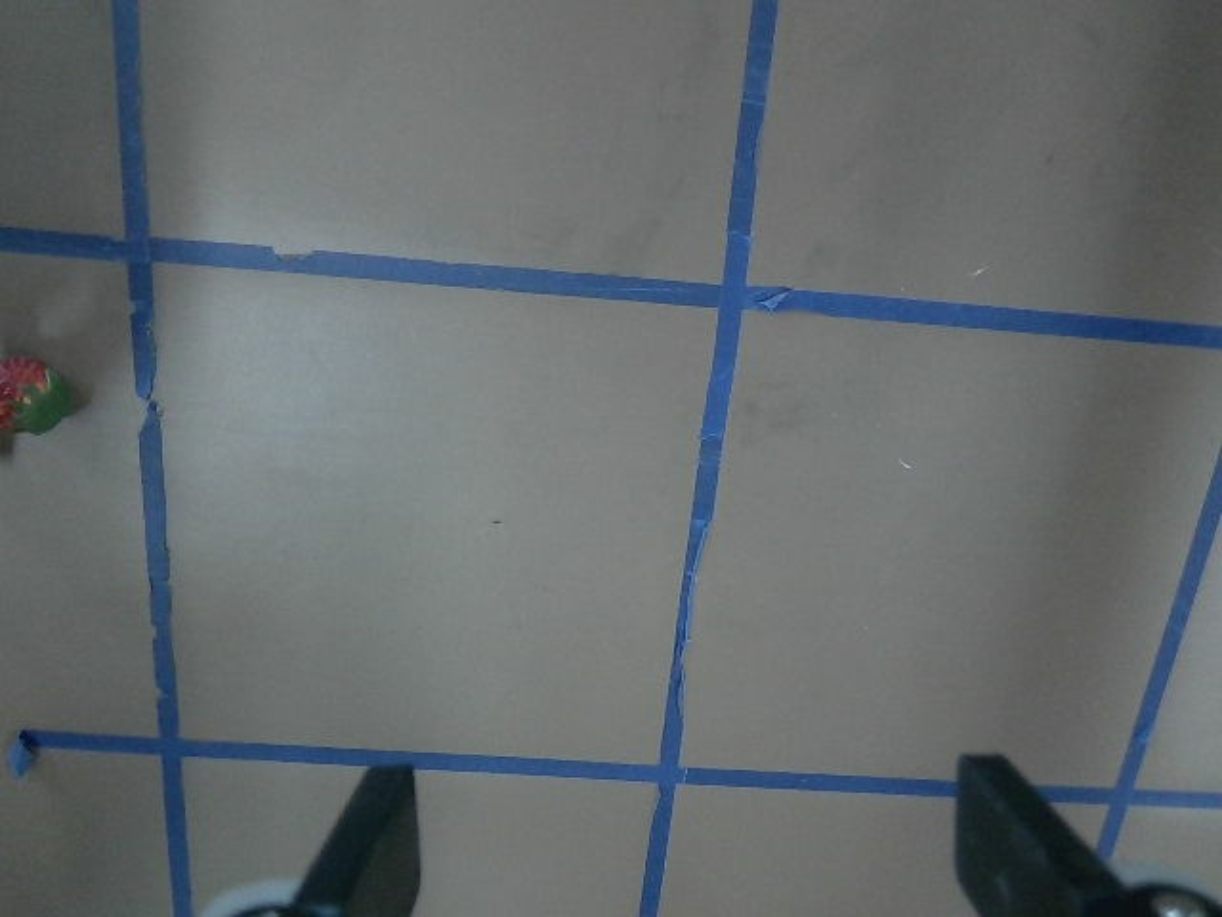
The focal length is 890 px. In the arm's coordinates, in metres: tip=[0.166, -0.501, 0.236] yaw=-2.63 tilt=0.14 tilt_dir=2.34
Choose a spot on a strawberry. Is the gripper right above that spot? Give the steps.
Strawberry: pixel (35, 400)
Where the gripper would land: (625, 463)
Error right in the image ≈ -0.234 m
Error up in the image ≈ 0.040 m
Image right, in the arm's axes = (cos(yaw), sin(yaw)) = (cos(-2.63), sin(-2.63)) = (-0.872, -0.490)
Image up, in the arm's axes = (-sin(yaw), cos(yaw)) = (0.490, -0.872)
Move = error right * image right + error up * image up = -0.234 * (-0.872, -0.490) + 0.040 * (0.490, -0.872) = (0.224, 0.080) m
New position = tip + move = (0.166, -0.501) + (0.224, 0.080) = (0.390, -0.421) m
Distance to move = sqrt(0.224^2 + 0.080^2) = 0.238 m
Lined up (within 0.02 m)? 0.238 >= 0.02, so no
